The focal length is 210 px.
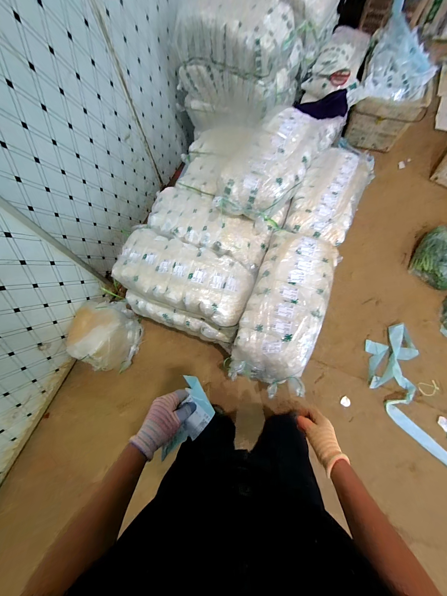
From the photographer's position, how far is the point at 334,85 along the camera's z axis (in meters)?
1.18

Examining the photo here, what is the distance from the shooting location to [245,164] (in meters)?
0.89

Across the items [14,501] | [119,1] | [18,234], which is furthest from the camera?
[14,501]

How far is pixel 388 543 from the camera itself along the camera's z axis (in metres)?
0.31

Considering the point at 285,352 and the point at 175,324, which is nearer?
the point at 285,352

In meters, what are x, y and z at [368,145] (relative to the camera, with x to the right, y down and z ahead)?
(1.246, -1.309, 1.820)

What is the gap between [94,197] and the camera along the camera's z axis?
117.9cm

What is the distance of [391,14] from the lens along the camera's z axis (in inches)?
59.19

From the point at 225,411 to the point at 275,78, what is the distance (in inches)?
71.71

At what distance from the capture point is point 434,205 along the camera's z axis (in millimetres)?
1622

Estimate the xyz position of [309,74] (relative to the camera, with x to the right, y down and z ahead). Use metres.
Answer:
(0.583, -1.518, 1.436)

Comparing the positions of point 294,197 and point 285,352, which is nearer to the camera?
point 285,352

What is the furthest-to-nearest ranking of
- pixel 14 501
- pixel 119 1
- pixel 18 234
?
pixel 14 501, pixel 119 1, pixel 18 234

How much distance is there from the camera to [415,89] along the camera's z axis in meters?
1.51

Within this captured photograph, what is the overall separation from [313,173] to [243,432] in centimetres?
140.2

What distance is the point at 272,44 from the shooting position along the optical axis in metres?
1.00

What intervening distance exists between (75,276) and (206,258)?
684 millimetres

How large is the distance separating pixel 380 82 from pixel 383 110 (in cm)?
21.0

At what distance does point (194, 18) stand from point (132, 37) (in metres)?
0.32

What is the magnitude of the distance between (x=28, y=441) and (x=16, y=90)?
5.225ft

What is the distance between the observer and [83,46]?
0.89 metres

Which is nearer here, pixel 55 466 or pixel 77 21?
pixel 77 21

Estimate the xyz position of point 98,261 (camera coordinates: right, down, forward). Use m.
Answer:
(-0.806, -0.238, 1.366)
